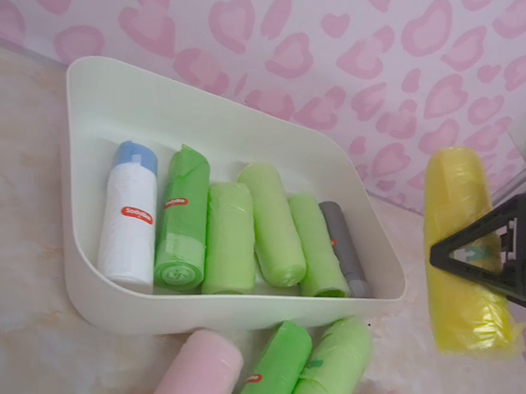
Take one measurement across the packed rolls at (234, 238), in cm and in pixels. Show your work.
Real span: about 4.6 cm
Endpoints: (207, 236), (254, 240)
Apparent span = sqrt((254 - 207)^2 + (240 - 236)^2) = 47 px
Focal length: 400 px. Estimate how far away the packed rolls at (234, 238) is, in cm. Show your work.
Depth = focal length * real span / apparent span = 400 * 4.6 / 47 = 39.1 cm
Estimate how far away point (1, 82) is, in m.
0.405
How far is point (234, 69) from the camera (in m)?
0.536
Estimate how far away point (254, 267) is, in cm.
39.7
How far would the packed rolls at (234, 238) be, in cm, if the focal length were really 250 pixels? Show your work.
Depth = focal length * real span / apparent span = 250 * 4.6 / 47 = 24.5 cm
